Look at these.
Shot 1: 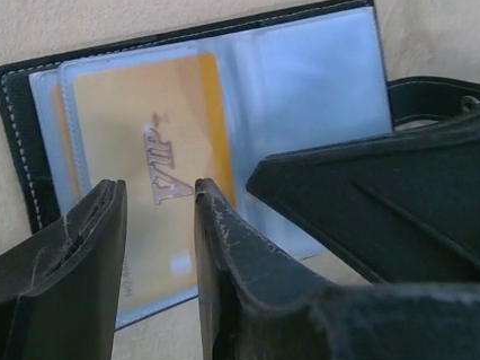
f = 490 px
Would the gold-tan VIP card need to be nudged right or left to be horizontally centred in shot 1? Right
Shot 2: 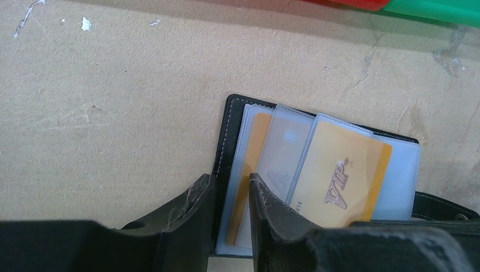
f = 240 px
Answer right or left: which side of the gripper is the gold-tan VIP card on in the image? Right
